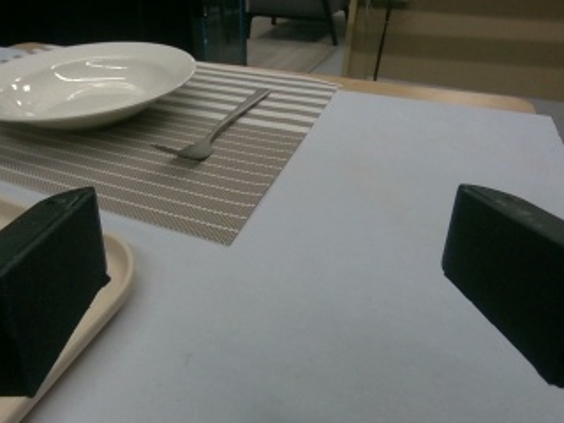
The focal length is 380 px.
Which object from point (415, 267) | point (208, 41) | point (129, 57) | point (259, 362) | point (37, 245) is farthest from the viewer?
point (208, 41)

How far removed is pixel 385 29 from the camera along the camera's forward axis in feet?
4.420

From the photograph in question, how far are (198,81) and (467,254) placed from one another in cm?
39.7

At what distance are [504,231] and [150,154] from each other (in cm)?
26.7

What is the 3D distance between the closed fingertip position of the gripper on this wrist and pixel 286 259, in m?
0.098

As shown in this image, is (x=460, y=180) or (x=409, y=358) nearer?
(x=409, y=358)

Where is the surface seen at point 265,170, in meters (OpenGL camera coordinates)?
(-0.013, 0.030, -0.281)

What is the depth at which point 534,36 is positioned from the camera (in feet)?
4.143

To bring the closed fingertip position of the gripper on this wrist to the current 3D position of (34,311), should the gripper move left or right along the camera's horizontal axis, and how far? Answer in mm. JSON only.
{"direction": "left", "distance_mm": 42}

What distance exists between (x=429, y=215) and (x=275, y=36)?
10.927 feet

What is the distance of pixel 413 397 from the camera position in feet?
0.497

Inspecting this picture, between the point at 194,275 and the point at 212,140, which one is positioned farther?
the point at 212,140

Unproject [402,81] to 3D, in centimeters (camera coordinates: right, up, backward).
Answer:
(43.0, 46.7, -142.1)

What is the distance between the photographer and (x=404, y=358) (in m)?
0.165

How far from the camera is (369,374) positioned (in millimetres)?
158

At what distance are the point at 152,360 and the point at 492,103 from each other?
44.3 cm

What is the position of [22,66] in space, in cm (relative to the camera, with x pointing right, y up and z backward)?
(-27.1, 15.2, -37.3)

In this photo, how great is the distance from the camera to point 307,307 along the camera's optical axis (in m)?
0.184

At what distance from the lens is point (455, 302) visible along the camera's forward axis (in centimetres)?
18.9

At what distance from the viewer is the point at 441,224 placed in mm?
236

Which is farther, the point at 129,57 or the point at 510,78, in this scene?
the point at 510,78

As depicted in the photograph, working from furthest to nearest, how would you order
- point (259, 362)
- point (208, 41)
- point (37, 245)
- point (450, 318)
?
point (208, 41), point (450, 318), point (259, 362), point (37, 245)

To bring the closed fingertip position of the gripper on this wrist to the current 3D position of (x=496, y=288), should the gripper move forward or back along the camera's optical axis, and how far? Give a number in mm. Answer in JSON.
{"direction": "back", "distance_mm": 28}

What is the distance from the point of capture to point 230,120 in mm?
342

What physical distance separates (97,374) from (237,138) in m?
0.217

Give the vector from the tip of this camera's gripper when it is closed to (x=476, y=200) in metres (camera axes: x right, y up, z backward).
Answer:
(0.044, 0.009, 0.025)

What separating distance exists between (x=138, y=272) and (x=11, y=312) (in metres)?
0.146
